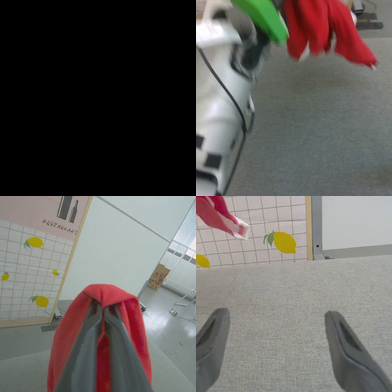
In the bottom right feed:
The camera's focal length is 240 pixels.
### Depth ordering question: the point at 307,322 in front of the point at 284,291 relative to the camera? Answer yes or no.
yes

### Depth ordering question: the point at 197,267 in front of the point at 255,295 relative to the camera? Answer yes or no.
no

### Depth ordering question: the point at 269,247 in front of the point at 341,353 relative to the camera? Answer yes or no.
no

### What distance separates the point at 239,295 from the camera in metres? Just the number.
0.314

